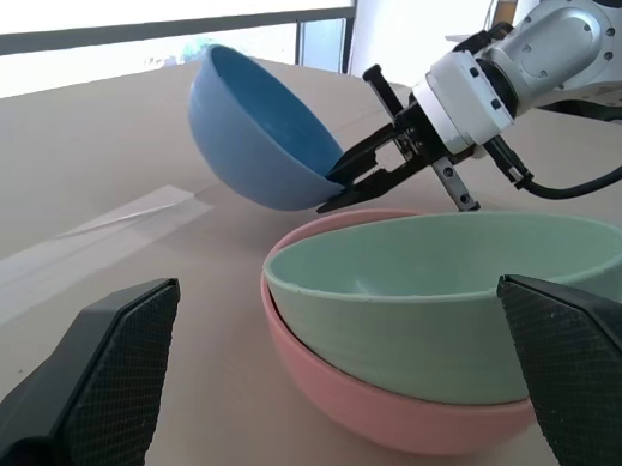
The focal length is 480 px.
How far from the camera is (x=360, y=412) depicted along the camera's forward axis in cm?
16.5

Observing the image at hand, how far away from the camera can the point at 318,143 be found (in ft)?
1.304

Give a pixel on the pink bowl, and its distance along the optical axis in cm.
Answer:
(393,409), 15.6 cm

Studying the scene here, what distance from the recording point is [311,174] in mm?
296

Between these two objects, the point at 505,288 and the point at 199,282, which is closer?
the point at 505,288

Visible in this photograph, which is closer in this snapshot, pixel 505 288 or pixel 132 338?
pixel 132 338

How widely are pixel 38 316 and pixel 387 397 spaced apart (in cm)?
21.9

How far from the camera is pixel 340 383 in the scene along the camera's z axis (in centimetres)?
16.2

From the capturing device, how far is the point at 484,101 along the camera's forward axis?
11.19 inches

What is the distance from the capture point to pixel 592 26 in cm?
28.4

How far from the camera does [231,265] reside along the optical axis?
32.2 cm

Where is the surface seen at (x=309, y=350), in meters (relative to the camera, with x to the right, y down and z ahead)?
(-0.001, 0.043, 0.172)

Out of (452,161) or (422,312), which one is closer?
(422,312)

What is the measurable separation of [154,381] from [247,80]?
0.339 m

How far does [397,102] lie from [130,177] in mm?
258

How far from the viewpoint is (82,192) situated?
16.16 inches

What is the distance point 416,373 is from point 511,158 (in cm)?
19.6

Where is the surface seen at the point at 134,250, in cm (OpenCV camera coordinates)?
(-12.6, 1.3, 33.4)
